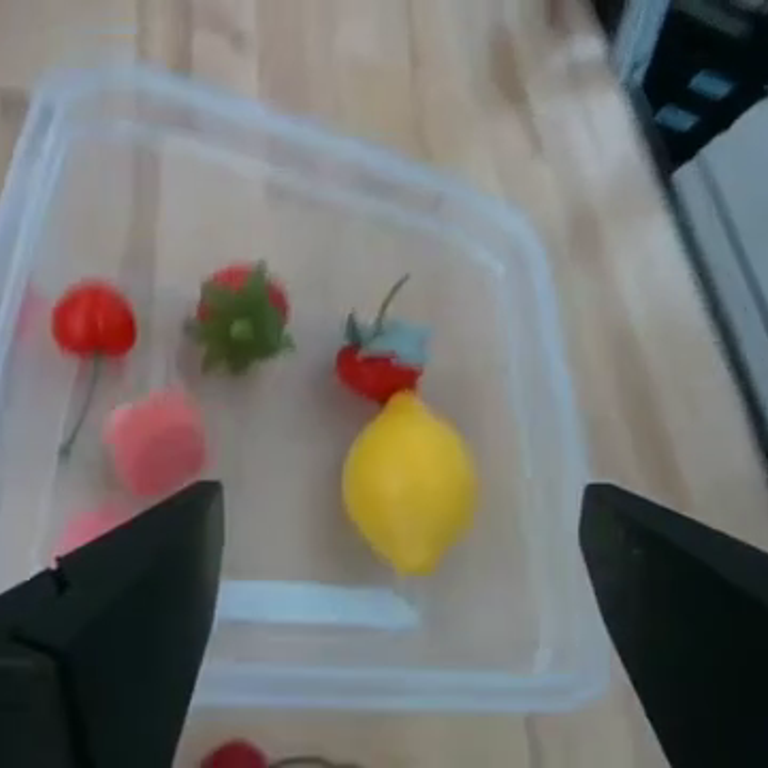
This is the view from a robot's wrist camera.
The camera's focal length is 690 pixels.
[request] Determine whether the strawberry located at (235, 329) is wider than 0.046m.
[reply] no
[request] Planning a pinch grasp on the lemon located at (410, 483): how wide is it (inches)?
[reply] Looks like 1.7in.
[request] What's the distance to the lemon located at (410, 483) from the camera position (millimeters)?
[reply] I'd say 212mm.
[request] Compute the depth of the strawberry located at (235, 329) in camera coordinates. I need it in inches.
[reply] Estimated at 8.7in.
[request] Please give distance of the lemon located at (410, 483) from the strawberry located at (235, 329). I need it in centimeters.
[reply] I'd say 7.3cm.
